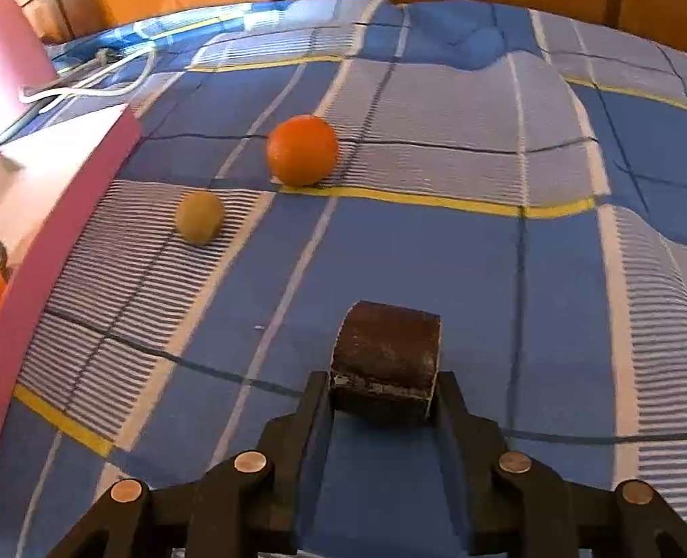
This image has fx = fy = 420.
Ranking the small tan fruit at (x=199, y=218) and the blue checked cloth at (x=593, y=288) by depth, the farther comes out as the small tan fruit.
A straight line from the blue checked cloth at (x=593, y=288) to the spot at (x=321, y=63) would be 27.2 cm long.
The depth of the spot at (x=321, y=63) is 30.9 cm.
The distance between the camera and the spot at (x=121, y=169) comes out to 26.4 cm.
The distance between the lens and the spot at (x=232, y=190) is 22.6 cm.
The spot at (x=170, y=178) lies at roughly 24.5 cm from the camera.
Relative to the camera, the spot at (x=197, y=338) sits at a depth of 16.4 cm.
Along the camera's viewing axis, the spot at (x=53, y=386) is 15.7 cm out.
